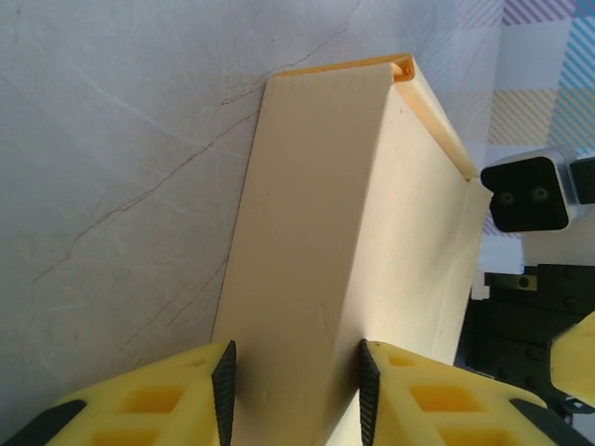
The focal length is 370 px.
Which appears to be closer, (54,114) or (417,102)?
(54,114)

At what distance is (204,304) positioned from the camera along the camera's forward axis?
9.9 cm

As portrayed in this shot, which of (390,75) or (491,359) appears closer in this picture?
(390,75)

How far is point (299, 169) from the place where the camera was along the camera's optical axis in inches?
3.61

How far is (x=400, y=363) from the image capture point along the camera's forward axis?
78mm

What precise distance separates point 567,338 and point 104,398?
0.453 ft

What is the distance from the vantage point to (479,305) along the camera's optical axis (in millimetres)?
227

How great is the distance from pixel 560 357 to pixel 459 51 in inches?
10.21

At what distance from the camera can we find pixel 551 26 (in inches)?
19.33

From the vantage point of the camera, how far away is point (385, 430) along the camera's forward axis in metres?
0.07

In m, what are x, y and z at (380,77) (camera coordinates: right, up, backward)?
(0.020, 0.033, -0.081)

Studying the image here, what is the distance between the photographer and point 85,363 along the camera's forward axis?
7.3cm

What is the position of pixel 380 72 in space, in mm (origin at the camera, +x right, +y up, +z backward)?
(20, 34, -81)

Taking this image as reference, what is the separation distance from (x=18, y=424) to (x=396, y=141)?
0.10 metres

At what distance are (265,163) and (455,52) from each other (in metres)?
0.26

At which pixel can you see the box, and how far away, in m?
(335, 232), 0.084 m

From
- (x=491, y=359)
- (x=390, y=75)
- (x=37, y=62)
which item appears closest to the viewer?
(x=37, y=62)

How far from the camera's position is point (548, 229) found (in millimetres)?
192
